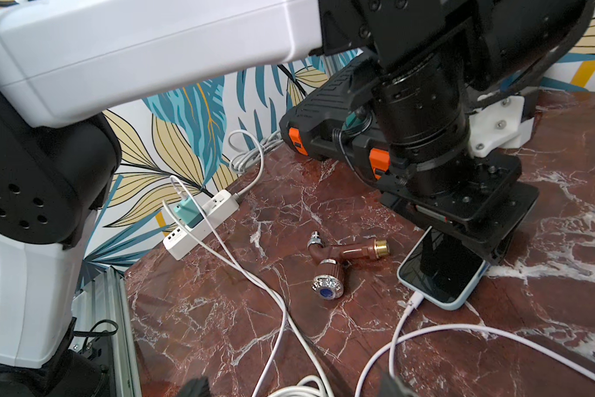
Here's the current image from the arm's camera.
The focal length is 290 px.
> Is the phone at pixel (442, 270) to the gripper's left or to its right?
I'm going with right.
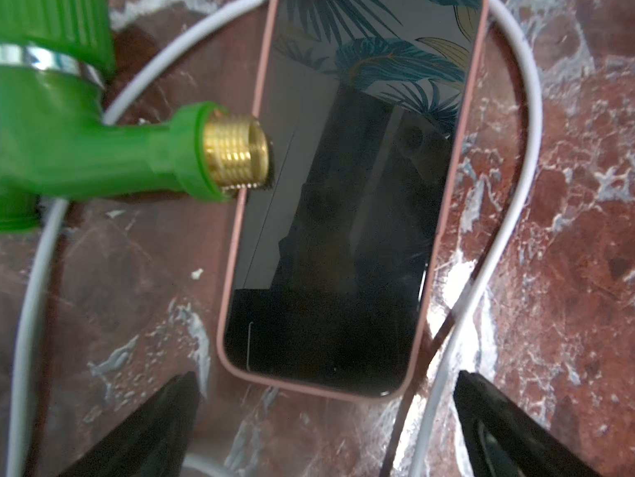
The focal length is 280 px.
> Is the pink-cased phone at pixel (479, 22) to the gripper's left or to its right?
I'm going with right.
